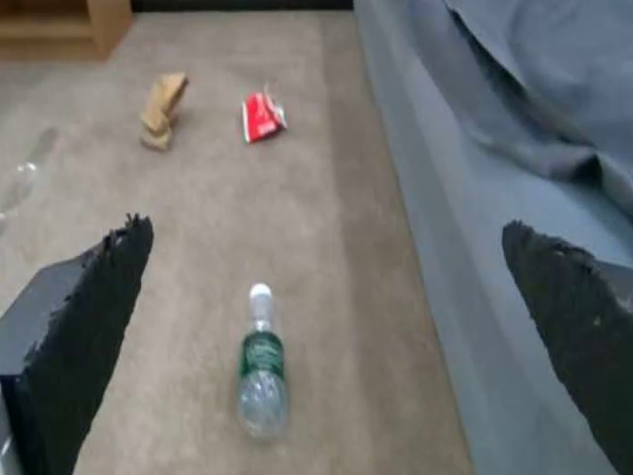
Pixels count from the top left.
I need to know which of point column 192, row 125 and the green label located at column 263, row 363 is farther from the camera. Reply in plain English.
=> From the camera's viewpoint, the farther of point column 192, row 125 and the green label located at column 263, row 363 is point column 192, row 125.
